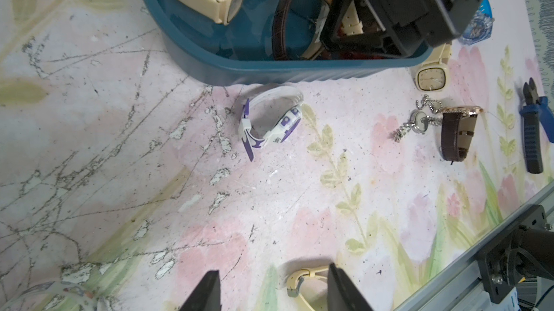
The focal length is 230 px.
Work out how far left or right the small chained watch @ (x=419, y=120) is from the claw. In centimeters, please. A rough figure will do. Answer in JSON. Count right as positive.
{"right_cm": 18}
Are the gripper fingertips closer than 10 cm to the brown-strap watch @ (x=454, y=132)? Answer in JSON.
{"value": false}
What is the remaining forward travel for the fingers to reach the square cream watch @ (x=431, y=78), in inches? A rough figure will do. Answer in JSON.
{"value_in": 9}
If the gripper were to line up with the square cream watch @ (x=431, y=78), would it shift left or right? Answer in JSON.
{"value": "right"}
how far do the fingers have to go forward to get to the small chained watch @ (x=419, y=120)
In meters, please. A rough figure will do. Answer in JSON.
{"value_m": 0.21}
